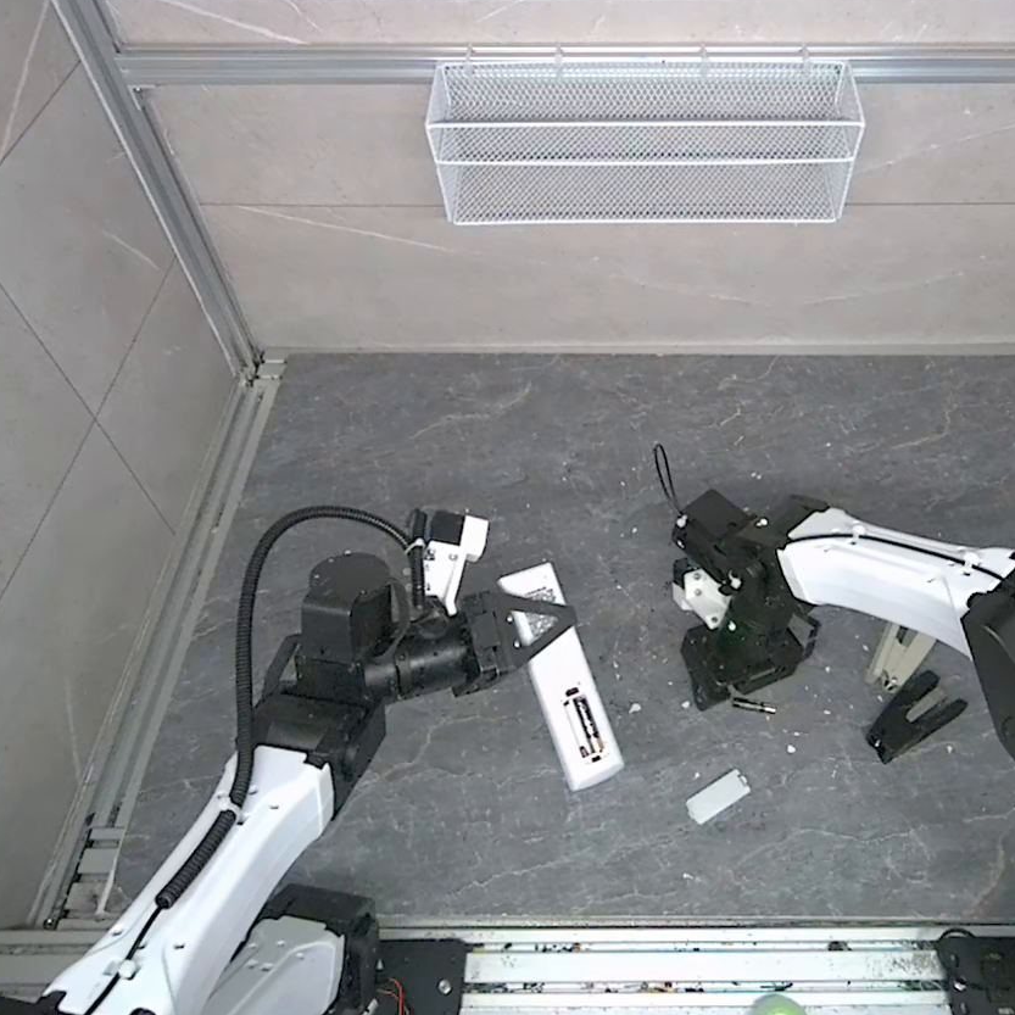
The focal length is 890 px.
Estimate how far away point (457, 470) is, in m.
1.098
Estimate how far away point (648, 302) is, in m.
1.201
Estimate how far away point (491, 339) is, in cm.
125.1
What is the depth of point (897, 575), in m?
0.600
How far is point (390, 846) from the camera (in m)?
0.826
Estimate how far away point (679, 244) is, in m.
1.136
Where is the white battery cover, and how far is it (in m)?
(713, 798), 0.849 m
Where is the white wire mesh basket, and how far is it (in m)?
(495, 157), 0.952 m
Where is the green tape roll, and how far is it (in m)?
(780, 1004), 0.745 m
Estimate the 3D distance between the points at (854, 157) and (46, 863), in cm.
105.4
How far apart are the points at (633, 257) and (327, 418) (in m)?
0.451
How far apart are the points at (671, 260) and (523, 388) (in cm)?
25.9
